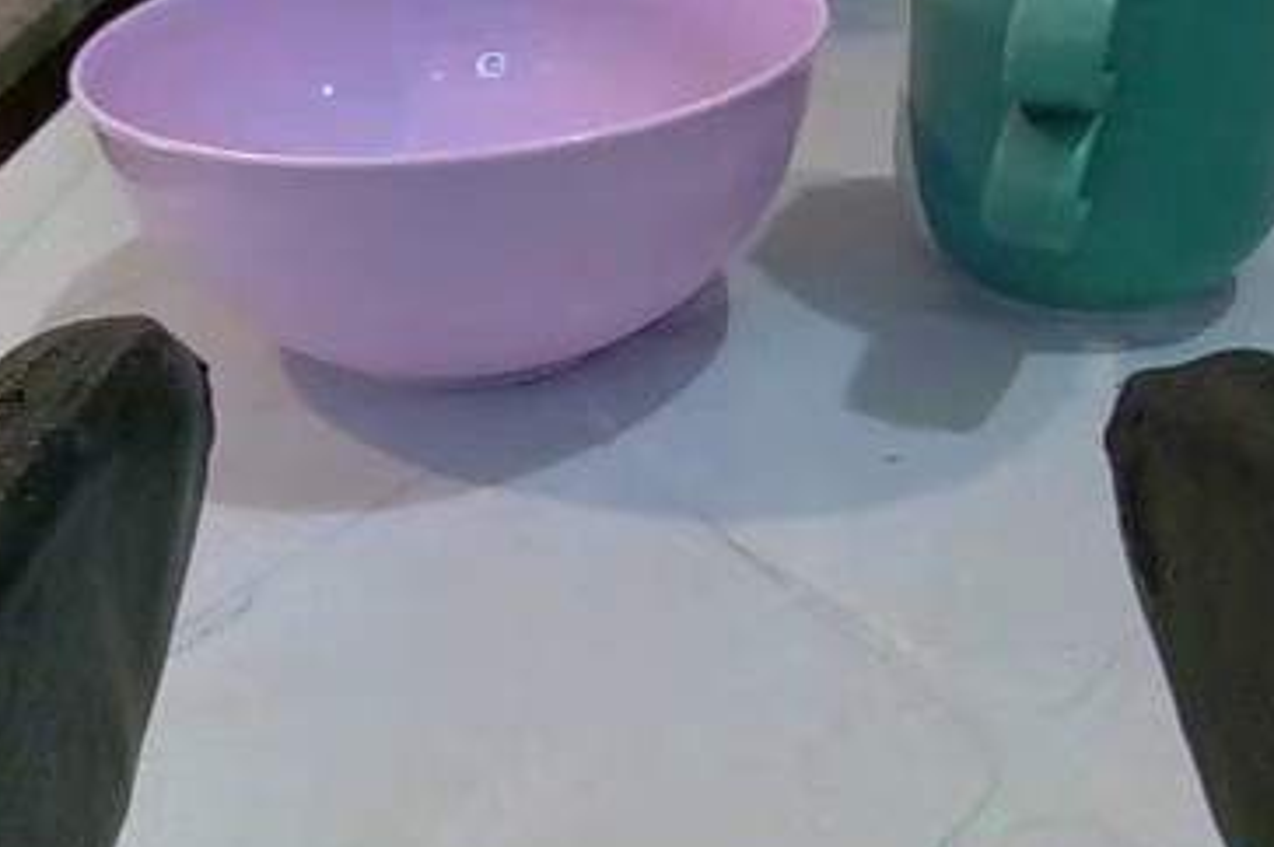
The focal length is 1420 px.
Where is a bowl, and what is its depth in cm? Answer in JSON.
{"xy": [491, 208], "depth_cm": 21.8}
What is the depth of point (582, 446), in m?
0.26
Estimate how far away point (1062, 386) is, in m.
0.27
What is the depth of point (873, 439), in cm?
25.5
